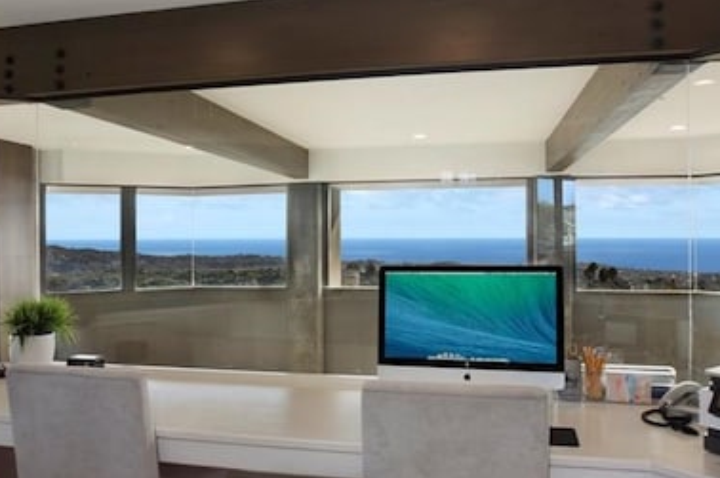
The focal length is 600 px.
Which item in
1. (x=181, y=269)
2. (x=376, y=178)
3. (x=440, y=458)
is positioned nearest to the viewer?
(x=440, y=458)

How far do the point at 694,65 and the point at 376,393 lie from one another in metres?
1.62

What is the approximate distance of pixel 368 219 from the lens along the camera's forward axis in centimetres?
495

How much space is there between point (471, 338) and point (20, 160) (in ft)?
9.64

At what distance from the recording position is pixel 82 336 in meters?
3.42

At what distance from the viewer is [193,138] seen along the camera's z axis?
133 inches

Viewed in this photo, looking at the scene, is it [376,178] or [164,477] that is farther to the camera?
[376,178]

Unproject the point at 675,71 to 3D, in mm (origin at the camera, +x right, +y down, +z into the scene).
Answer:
(1119, -596, 2292)

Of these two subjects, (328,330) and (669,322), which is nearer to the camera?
(669,322)

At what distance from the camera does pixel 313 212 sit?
4.85 meters

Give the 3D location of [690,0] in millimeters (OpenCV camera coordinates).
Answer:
(1082, -783, 2128)

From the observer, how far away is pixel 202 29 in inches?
93.0

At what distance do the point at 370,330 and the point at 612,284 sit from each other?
5.96ft

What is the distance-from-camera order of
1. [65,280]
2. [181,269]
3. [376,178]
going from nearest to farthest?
[65,280] < [181,269] < [376,178]

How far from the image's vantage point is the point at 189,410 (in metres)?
2.13

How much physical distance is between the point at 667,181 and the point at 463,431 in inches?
82.6

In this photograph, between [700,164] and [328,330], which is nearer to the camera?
[700,164]

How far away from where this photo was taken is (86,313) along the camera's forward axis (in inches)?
136

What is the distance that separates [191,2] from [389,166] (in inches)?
108

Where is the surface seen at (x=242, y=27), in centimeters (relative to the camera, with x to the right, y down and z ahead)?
(-46, -82, 234)

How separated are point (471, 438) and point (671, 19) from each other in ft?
5.09

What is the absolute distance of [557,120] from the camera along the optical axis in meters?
3.90

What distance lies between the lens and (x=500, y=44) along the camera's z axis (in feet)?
7.19
